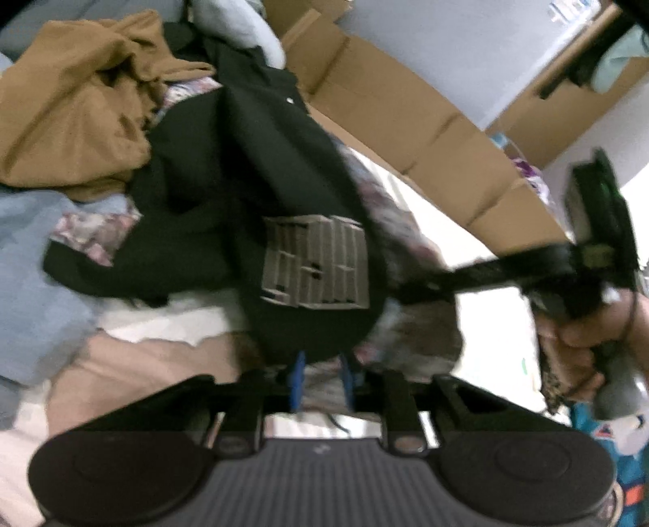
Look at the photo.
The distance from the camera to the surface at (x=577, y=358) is 14.0 cm.
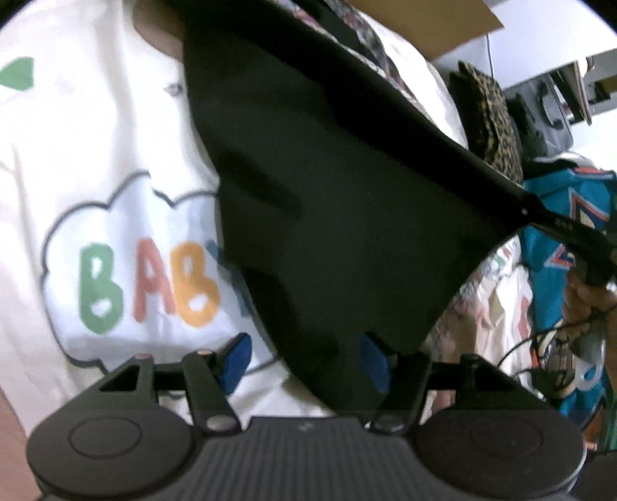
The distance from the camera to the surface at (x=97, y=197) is 12.9 cm.
